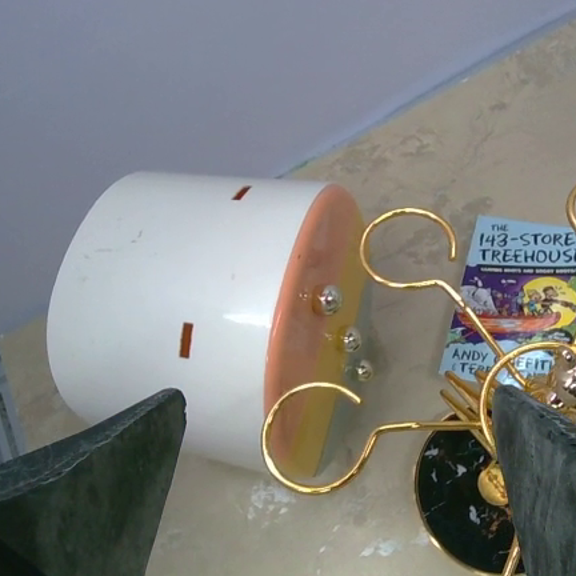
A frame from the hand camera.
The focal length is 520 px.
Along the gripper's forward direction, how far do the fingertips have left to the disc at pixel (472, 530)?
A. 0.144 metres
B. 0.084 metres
B. 0.084 metres
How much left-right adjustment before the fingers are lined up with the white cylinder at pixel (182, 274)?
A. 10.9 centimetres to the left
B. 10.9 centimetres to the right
A. 10.9 centimetres to the left
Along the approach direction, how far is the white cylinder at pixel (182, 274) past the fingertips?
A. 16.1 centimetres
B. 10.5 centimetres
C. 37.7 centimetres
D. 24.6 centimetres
A. 16.1 centimetres
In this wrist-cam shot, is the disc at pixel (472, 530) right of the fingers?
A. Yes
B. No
A. Yes
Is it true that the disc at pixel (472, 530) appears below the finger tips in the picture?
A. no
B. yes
B. yes
